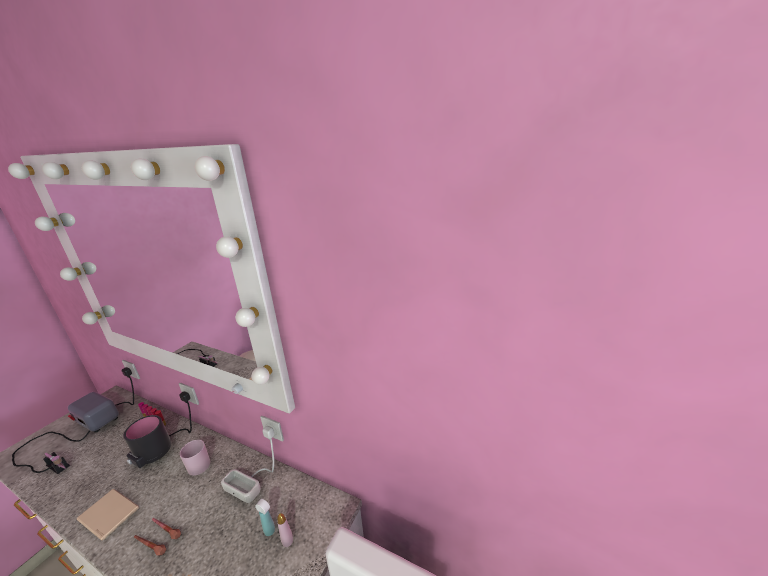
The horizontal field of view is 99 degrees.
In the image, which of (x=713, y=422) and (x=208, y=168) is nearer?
(x=713, y=422)

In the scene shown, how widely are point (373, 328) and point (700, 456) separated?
62.4 centimetres

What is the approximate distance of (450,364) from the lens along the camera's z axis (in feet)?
2.321

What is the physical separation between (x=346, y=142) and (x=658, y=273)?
54.5 centimetres

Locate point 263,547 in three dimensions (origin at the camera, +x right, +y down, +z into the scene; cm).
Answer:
(-35.1, 75.5, 96.1)

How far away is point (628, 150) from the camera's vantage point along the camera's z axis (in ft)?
1.443

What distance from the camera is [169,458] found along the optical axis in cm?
125.2

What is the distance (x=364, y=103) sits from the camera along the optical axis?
56.7 cm

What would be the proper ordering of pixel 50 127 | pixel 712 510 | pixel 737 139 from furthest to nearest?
pixel 50 127
pixel 712 510
pixel 737 139

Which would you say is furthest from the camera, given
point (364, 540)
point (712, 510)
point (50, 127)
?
point (50, 127)

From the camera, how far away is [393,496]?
3.265ft

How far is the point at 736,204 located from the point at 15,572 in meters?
2.982

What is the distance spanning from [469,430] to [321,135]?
705 millimetres

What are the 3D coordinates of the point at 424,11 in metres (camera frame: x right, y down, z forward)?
(0.059, -0.400, 0.477)

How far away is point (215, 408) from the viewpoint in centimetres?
128.5

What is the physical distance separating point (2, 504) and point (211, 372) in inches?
58.59

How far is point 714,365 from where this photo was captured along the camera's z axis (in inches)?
19.48

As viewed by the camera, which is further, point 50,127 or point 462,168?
point 50,127

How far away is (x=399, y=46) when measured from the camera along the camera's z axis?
0.509m

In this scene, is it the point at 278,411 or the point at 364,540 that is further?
the point at 278,411

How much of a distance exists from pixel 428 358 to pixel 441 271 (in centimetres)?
21.1

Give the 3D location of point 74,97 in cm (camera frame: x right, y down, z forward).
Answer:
(-84.8, -52.2, 90.5)

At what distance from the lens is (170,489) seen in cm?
113.8
